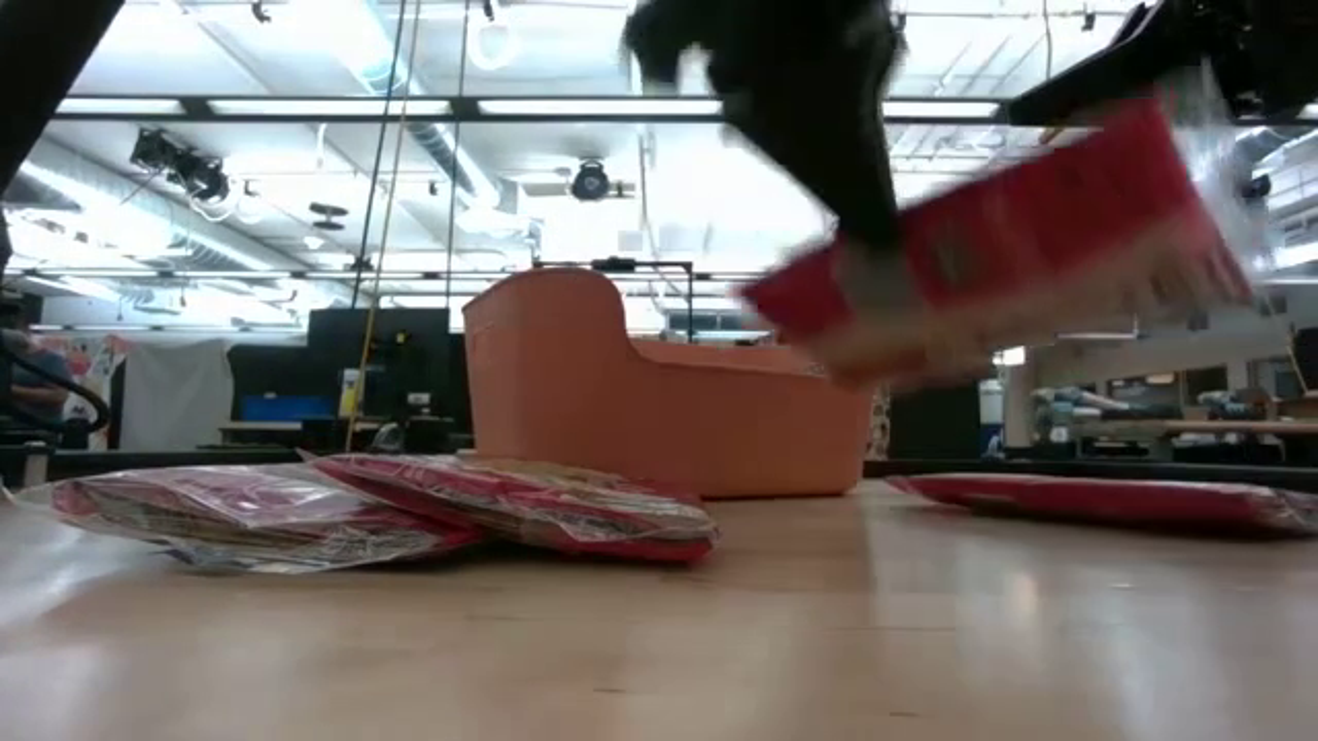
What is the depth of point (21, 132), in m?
0.363
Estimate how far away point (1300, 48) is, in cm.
23.3
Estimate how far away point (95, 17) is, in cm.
35.3
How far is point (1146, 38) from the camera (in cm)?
29.0
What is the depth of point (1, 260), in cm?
38.1
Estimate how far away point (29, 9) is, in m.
0.332
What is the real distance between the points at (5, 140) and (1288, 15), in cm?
58.1
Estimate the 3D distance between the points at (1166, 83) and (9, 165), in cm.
58.5
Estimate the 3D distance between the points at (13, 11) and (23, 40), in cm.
1.4
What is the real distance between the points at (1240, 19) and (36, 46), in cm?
53.6
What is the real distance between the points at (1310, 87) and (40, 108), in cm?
57.7
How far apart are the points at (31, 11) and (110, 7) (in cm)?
3.3
